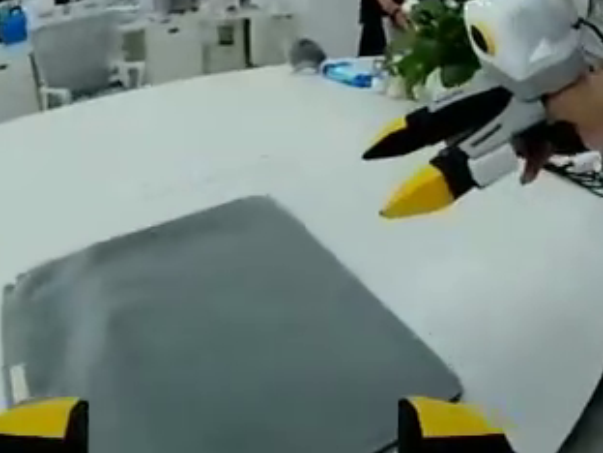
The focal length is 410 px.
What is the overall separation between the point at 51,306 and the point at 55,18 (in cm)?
308.1

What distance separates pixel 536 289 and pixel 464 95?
0.280 meters

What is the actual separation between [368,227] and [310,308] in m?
0.168

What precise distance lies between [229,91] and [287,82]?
0.600 ft

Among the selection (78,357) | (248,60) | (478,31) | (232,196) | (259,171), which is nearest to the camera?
(478,31)

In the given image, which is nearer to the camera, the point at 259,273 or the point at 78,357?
the point at 78,357

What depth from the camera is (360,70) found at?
113.2 centimetres

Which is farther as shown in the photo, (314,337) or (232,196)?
(232,196)

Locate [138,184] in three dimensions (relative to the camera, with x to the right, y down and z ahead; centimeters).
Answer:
(-25.1, -6.4, 59.6)

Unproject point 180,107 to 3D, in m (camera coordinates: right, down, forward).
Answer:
(-0.280, -0.279, 0.905)

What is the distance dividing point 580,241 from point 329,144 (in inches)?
18.85

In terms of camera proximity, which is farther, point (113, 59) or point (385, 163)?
point (113, 59)

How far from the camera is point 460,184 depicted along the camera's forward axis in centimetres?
25.8

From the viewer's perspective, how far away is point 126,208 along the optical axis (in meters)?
0.542

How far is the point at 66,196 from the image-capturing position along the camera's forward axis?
0.560 meters

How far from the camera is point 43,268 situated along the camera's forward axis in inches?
16.52

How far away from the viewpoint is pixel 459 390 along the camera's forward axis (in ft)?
1.073

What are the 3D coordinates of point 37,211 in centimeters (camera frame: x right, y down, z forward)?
(-39.2, -2.0, 52.2)

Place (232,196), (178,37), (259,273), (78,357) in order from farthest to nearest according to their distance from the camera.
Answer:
(178,37) > (232,196) > (259,273) > (78,357)

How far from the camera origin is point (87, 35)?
207.3 cm

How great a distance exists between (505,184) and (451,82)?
0.949 feet

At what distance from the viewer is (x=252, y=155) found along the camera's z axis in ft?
2.271

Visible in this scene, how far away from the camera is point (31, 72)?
6.631ft
